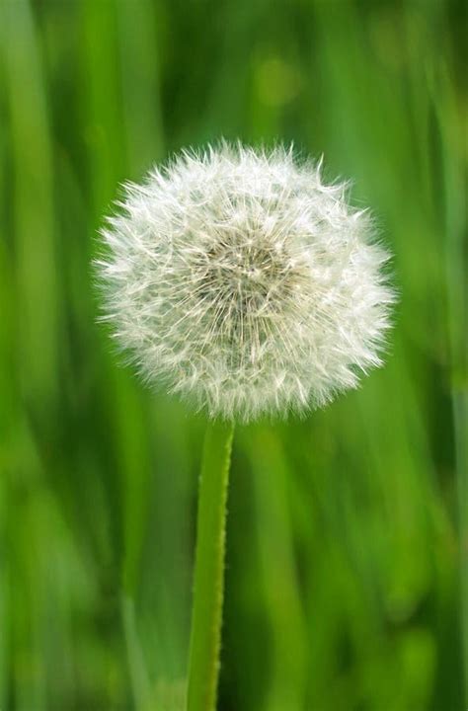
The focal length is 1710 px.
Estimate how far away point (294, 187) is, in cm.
27.9
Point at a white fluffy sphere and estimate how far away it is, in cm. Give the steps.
Location: (246, 282)
Opposite edges: (113, 217), (379, 348)
Size in the image = √((379 - 113)² + (348 - 217)²) = 297 px
Real size ≈ 4.5 cm
Depth = focal length · real size / size in the image = 1710 · 4.5 / 297 = 25.9 cm
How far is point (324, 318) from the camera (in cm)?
25.8
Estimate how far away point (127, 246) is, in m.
0.268
